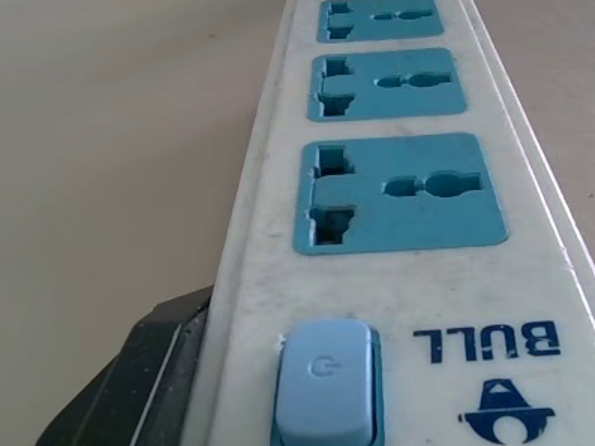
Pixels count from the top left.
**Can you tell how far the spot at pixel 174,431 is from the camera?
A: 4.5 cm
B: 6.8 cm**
B

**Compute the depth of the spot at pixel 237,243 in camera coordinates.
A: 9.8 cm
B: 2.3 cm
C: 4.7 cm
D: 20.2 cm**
A

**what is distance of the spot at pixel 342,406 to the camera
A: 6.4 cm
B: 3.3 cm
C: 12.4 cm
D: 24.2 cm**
A

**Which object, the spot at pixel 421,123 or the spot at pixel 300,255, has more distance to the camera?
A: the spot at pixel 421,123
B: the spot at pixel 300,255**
A

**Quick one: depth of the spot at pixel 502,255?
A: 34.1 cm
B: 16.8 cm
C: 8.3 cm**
C

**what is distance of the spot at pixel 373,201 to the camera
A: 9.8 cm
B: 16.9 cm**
A

